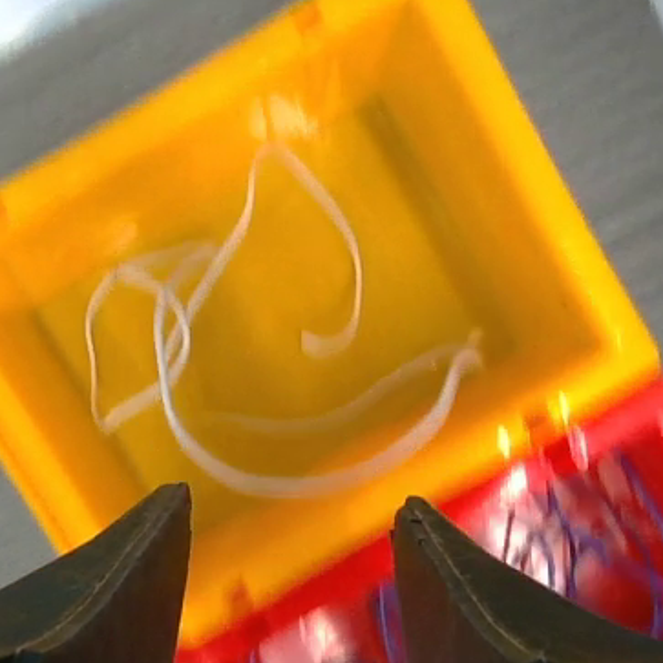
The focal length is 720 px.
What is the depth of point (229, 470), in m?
0.250
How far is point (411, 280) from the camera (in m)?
0.248
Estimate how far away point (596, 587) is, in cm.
25.8
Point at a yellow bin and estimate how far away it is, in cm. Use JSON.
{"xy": [378, 83], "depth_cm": 21.9}
